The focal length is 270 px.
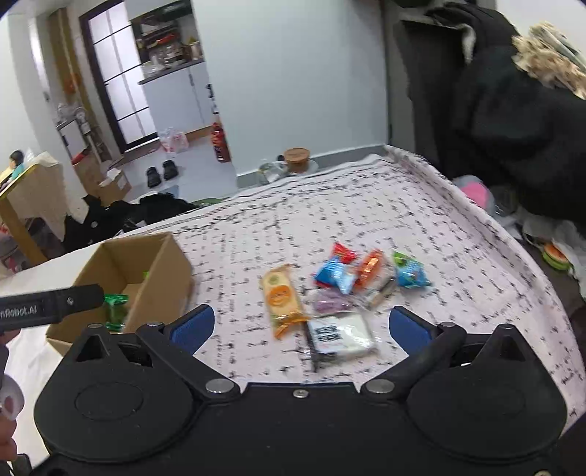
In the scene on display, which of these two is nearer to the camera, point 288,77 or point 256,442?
point 256,442

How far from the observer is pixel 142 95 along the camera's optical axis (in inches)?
89.71

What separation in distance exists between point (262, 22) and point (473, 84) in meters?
1.091

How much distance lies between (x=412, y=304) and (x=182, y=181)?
1729mm

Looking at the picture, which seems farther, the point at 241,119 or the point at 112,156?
the point at 112,156

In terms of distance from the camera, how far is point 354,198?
1.527ft

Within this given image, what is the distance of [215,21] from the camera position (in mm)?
914

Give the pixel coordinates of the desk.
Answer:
(457, 227)

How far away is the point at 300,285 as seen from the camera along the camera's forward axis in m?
0.355

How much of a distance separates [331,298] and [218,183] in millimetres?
1433

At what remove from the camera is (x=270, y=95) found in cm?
122.0

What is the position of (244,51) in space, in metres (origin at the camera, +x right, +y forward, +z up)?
(-0.268, 1.046, 0.895)

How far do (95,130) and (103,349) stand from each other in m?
3.325

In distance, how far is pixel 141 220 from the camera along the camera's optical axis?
100.8 centimetres

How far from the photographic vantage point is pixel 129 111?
234.5 centimetres

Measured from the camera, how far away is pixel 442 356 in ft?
0.223

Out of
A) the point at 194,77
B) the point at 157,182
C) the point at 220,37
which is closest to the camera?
the point at 220,37

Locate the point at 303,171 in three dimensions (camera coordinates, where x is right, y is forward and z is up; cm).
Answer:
(1.1, 134.1, 35.0)
